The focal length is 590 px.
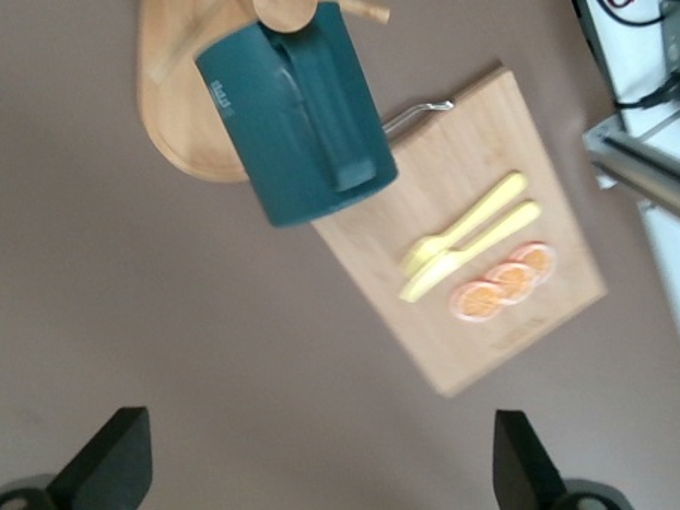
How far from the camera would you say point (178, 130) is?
49.8cm

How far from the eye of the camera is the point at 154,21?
450 mm

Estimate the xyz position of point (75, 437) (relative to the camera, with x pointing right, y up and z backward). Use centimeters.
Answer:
(-28.5, -19.6, -64.7)

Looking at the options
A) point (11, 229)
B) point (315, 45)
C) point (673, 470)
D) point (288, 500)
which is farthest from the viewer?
point (673, 470)

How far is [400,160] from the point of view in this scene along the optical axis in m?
0.56

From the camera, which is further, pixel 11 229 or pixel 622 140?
pixel 622 140

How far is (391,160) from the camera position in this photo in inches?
11.05

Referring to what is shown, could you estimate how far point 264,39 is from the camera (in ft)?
0.79

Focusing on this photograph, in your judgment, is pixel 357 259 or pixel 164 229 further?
pixel 357 259

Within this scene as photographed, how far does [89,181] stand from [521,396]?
598 mm

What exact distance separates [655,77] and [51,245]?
0.63 m

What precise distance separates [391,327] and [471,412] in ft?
0.70

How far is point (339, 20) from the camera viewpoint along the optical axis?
251 mm

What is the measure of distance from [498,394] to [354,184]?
59.1cm

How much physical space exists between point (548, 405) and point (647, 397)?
176 mm

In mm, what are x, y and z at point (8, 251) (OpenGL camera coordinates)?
(-295, 3, -527)

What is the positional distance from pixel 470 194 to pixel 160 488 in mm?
500

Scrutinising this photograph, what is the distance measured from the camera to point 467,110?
0.54 metres

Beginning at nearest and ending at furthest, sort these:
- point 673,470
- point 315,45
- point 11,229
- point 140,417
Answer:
point 140,417 → point 315,45 → point 11,229 → point 673,470

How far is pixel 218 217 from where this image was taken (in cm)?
55.8

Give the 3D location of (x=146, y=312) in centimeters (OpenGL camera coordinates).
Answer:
(-19.2, -5.6, -59.1)

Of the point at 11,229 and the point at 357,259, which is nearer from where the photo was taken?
the point at 11,229

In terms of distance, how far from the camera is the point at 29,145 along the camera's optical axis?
19.12 inches
